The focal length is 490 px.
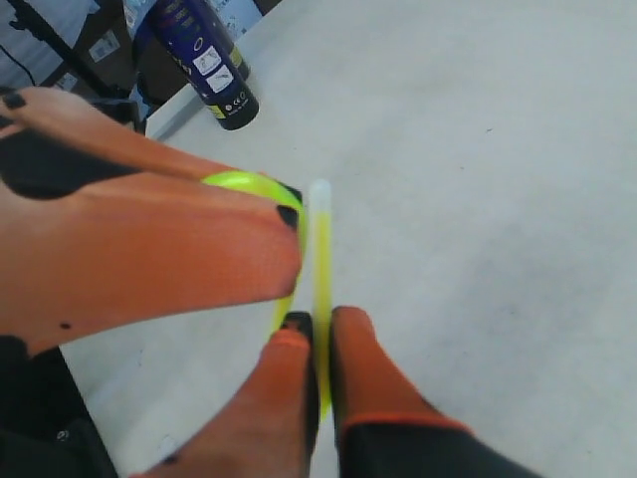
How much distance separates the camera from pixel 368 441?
0.215ft

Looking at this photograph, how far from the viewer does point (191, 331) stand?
0.448m

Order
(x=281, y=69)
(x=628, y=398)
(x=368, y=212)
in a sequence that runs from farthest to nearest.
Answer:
(x=281, y=69) → (x=368, y=212) → (x=628, y=398)

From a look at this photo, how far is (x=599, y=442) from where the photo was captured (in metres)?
0.298

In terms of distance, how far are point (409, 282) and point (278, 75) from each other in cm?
35.2

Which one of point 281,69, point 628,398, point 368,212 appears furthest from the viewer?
point 281,69

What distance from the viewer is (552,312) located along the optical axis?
1.121 feet

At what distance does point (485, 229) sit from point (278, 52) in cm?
40.0

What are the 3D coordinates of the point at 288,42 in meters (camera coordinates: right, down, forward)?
(-0.039, -0.234, 0.663)

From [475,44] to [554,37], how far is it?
75 mm

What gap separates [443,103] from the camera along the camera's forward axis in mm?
489

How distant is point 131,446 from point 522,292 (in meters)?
0.336

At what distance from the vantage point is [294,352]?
0.309 ft

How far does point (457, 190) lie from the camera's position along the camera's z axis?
423 millimetres

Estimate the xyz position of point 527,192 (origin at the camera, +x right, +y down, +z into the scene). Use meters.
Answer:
(0.169, -0.018, 0.396)

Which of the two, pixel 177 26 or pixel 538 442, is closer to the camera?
pixel 538 442

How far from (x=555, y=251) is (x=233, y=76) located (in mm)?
392

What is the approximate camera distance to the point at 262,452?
6.4 centimetres

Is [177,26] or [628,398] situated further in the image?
[177,26]

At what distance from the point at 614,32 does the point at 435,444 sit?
51.3 cm

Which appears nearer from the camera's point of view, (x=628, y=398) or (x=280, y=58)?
(x=628, y=398)

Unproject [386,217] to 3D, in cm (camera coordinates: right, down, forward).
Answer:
(6.3, 0.2, 44.1)

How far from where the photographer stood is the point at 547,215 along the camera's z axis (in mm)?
379
